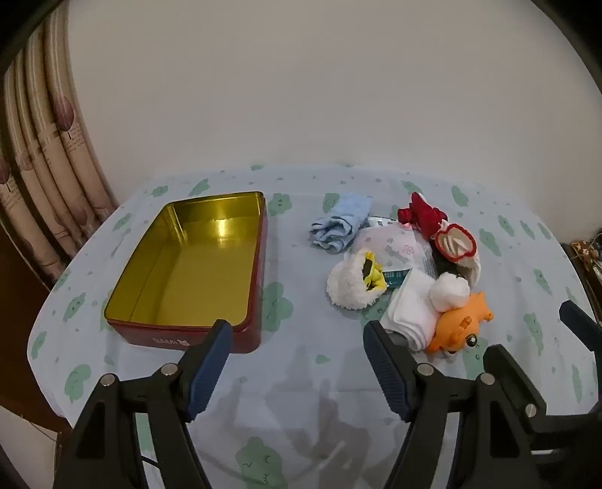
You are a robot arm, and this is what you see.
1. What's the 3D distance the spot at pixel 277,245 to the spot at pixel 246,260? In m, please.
~0.05 m
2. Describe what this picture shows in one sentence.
Two black robotic grippers reach over a table with a pale, green-patterned cloth, where an empty container with a gold interior sits on the left and a pile of cloths, toys and other small items sits on the right.
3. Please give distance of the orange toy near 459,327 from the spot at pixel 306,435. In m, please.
~0.17 m
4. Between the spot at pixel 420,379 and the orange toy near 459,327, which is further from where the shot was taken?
the orange toy near 459,327
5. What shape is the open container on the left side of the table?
Rectangular with rounded corners
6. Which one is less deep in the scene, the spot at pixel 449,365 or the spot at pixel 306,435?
the spot at pixel 306,435
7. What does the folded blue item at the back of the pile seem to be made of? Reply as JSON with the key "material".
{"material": "fabric"}
